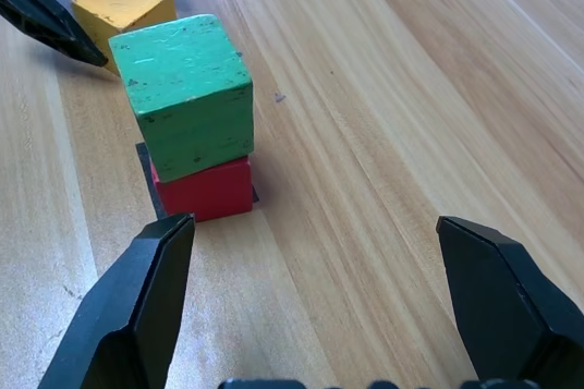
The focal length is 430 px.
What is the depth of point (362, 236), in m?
0.202
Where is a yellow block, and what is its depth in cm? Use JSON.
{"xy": [120, 2], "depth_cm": 22.0}
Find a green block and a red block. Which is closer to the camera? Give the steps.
Green block: pixel (185, 77), depth ≈ 14.1 cm
Red block: pixel (217, 192), depth ≈ 18.5 cm
Compare the depths: 14.1 < 18.5
Closer to the camera: green block
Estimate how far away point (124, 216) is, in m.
0.202
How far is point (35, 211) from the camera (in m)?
0.201
